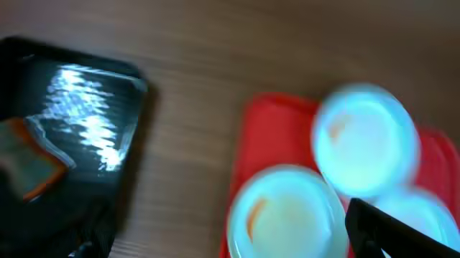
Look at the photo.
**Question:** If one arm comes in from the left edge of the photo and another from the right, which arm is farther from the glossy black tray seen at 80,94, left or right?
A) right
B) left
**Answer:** A) right

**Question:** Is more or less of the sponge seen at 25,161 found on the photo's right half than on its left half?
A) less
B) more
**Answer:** A) less

